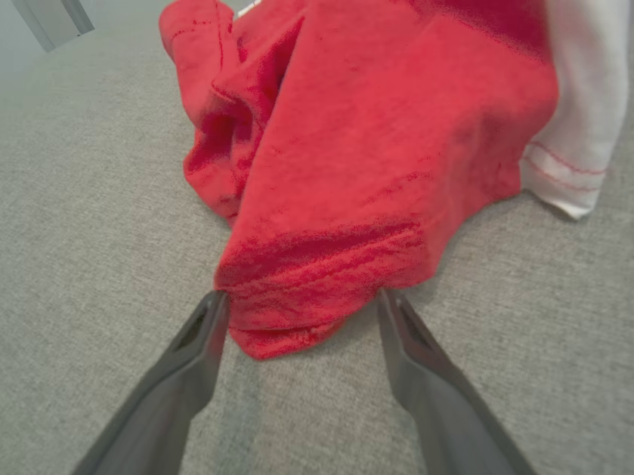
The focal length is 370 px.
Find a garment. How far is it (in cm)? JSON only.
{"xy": [344, 176], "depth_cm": 9.3}
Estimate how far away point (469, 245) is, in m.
0.12
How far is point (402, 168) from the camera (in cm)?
9.2
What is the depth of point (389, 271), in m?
0.10
